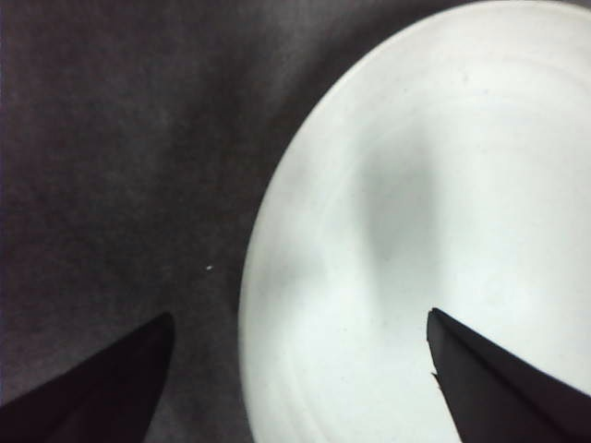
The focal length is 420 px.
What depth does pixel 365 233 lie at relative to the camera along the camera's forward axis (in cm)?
15.1

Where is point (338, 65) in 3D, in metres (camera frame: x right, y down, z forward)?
(0.013, -0.055, 0.148)

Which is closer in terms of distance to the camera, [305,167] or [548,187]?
[305,167]

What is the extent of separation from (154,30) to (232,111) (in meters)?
0.034

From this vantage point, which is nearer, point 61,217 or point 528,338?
point 61,217

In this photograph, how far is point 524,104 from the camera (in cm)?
16.0

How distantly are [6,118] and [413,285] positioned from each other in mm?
143

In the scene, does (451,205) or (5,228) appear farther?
(451,205)

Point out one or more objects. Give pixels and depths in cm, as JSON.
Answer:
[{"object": "white plate", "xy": [443, 185], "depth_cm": 15.8}]

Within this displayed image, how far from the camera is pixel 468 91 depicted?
152 millimetres

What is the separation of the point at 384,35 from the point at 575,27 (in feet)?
0.217

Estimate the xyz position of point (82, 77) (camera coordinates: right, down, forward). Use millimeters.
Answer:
(-67, -44, 129)

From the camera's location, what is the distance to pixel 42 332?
129 mm

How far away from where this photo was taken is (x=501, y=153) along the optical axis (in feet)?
0.533

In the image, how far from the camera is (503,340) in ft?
0.534

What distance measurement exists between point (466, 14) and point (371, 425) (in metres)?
0.142

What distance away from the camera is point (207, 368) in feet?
0.462

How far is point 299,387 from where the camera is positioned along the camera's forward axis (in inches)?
5.41
